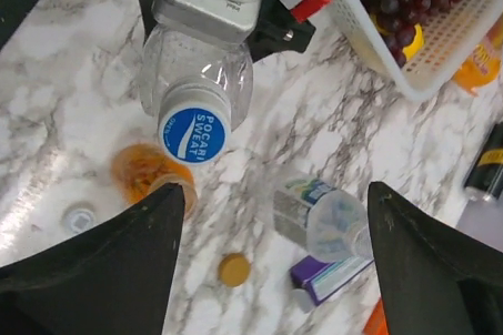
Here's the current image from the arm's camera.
Seen from the camera, is the motion right or left when the hand shifts sideways from where the short orange bottle at pixel <150, 176> is to where the orange cap at pixel <232, 268> is?
Right
To swap the orange cap at pixel <232, 268> and the short orange bottle at pixel <150, 176>, which way should someone at the camera slide the short orange bottle at pixel <150, 176>, left or right?
Right
If the blue cap at pixel <195, 134> gets picked up only if it is not farther from the camera than the orange cap at pixel <232, 268>, does the blue cap at pixel <195, 134> get picked up?
Yes
If something were placed exactly halfway between the whitish cap at pixel <78, 220> and the blue cap at pixel <195, 134>, would it appear to the right of the whitish cap at pixel <78, 220>?
Yes
Plotting raw top-origin pixel (x, y) centers on a standard y-up chart, which point sits nearer the chart's top, the blue cap at pixel <195, 134> or the whitish cap at pixel <78, 220>?
The whitish cap
